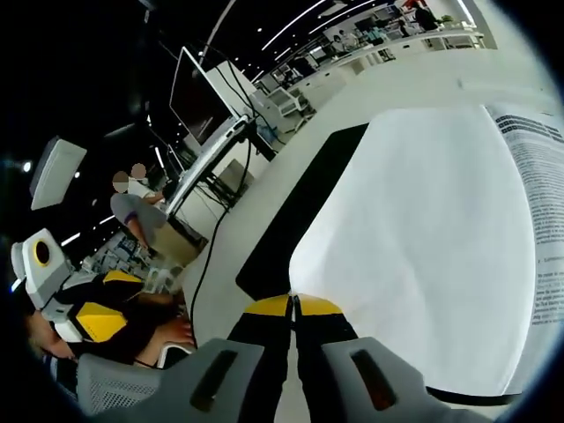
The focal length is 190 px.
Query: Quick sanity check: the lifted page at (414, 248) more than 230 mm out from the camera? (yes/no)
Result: no
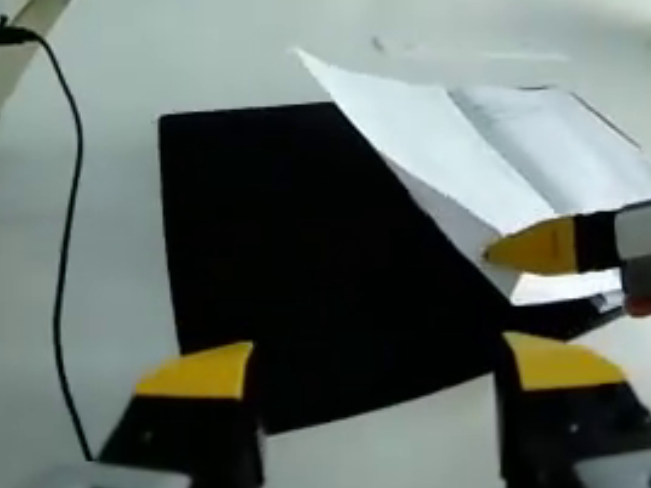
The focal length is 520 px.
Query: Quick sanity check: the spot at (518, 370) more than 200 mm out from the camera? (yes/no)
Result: no
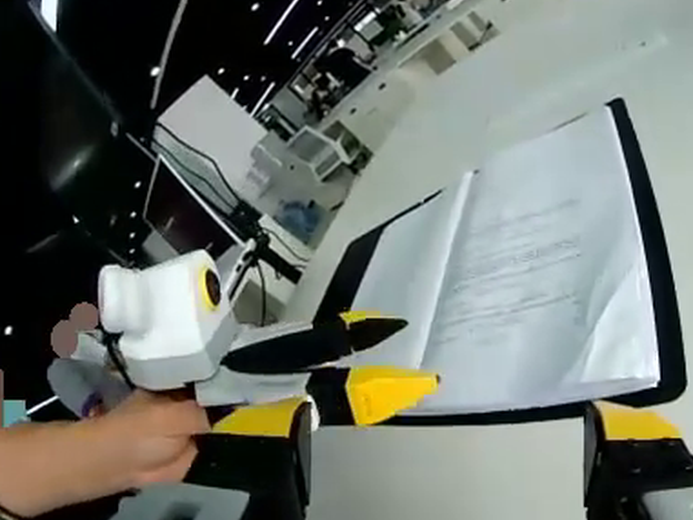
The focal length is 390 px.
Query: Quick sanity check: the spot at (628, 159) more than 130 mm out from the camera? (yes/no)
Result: yes
